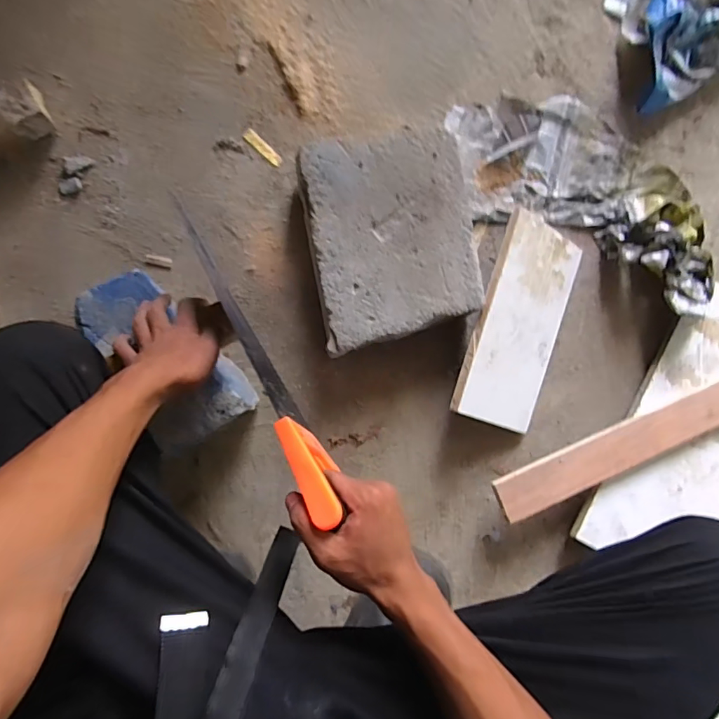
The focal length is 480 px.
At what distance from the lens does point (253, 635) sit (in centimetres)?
36.0

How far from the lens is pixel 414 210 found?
59.6 centimetres

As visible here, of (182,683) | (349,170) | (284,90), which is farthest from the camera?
(284,90)

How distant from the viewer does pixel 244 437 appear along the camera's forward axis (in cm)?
63.6

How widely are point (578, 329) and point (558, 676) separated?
0.462m

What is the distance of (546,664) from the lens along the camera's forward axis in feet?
1.276

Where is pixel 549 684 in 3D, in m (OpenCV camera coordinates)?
(0.158, 0.271, 0.382)

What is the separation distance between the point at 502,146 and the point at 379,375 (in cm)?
35.3

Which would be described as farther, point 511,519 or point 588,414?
point 588,414

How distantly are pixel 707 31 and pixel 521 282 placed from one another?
0.425m

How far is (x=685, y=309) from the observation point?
2.103ft

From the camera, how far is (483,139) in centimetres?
67.2

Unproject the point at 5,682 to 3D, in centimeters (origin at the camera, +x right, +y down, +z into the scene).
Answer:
(-15.3, 14.0, 20.6)

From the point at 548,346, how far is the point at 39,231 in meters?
0.679

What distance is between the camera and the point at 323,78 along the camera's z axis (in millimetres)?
657

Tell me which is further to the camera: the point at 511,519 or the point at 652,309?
the point at 652,309

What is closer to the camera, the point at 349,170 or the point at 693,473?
the point at 349,170

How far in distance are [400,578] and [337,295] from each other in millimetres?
336

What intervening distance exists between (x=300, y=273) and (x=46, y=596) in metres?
0.478

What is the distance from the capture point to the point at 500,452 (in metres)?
0.681

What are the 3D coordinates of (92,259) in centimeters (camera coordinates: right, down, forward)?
(-33.8, -12.5, 63.0)

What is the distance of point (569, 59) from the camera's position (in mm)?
689

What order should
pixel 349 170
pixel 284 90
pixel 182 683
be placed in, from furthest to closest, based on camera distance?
pixel 284 90 > pixel 349 170 > pixel 182 683
